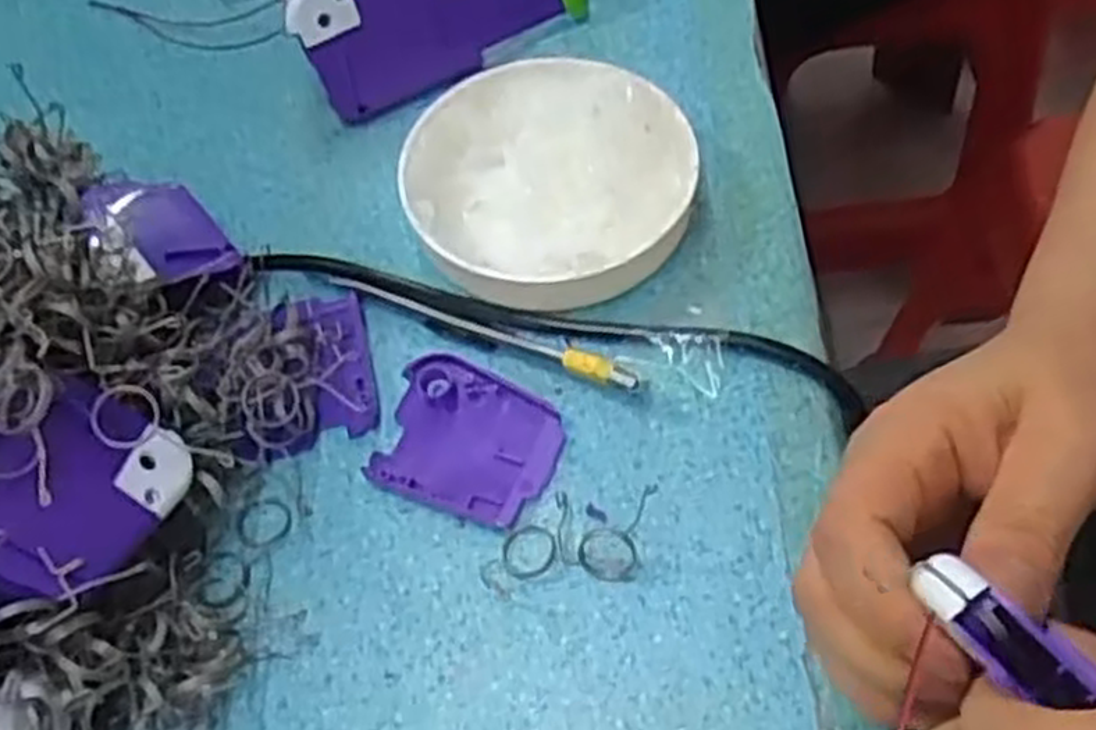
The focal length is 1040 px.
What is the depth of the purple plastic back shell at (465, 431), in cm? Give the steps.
Opposite edges: (395, 412), (550, 480)
Real size ~ 5.7 cm
Size in the image = sqrt((550 - 395)**2 + (480 - 412)**2) = 169 px
Depth = focal length * real size / size in the image = 1040 * 5.7 / 169 = 35.1 cm
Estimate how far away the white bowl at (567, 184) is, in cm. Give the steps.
Opposite edges: (397, 184), (700, 184)
Real size ~ 11.2 cm
Size in the image = 700 - 397 = 303 px
Depth = focal length * real size / size in the image = 1040 * 11.2 / 303 = 38.4 cm
